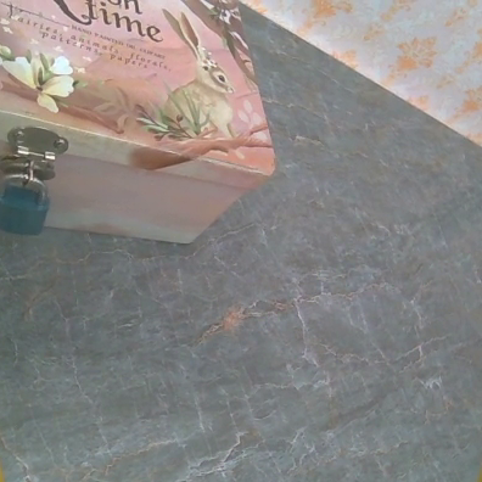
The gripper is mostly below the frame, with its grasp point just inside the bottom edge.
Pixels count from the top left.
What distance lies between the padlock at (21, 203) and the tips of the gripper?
17.3 centimeters
